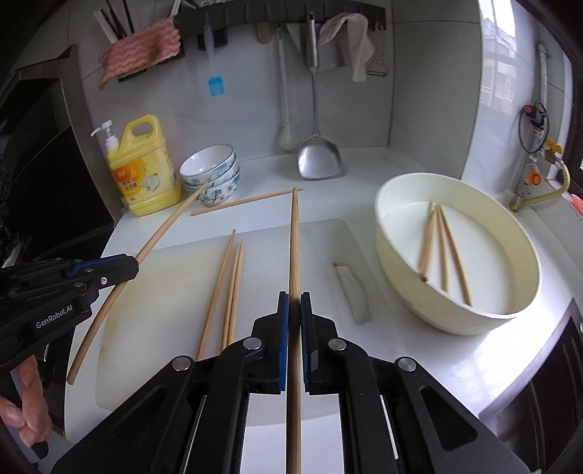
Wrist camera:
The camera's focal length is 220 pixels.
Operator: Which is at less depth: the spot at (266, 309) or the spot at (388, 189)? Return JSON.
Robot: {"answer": "spot at (266, 309)"}
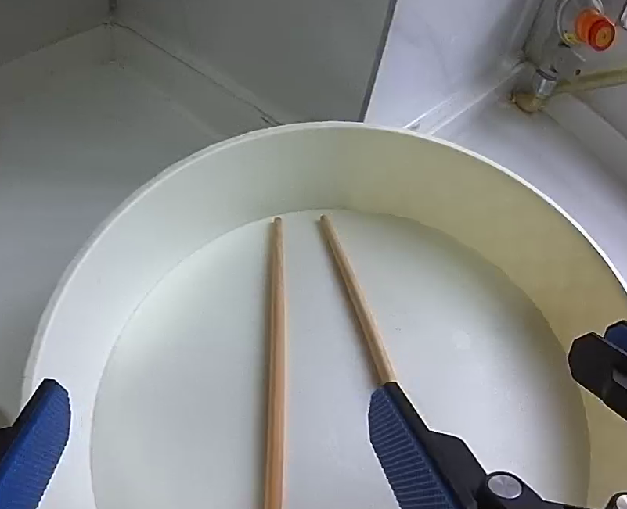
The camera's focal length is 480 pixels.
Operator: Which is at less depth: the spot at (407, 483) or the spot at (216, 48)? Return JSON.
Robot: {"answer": "spot at (407, 483)"}
